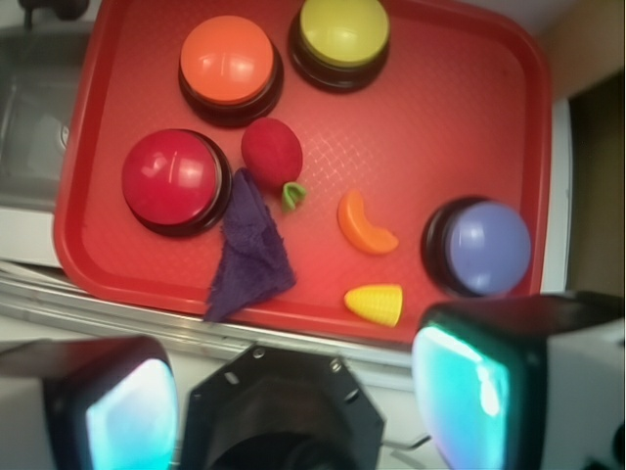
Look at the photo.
### Is the orange button at 228,62 out past 30 cm from the camera? (yes/no)
no

### Is the small curved orange toy at 364,223 out past 20 cm from the camera? (yes/no)
yes

### Is the spot at pixel 207,261 out past 10 cm from the camera? (yes/no)
yes

### Is the spot at pixel 528,138 out past 14 cm from the camera? (yes/no)
yes

### Is the spot at pixel 149,114 out past 40 cm from the camera? (yes/no)
no

### Is the spot at pixel 41,17 out past 53 cm from the camera? (yes/no)
no

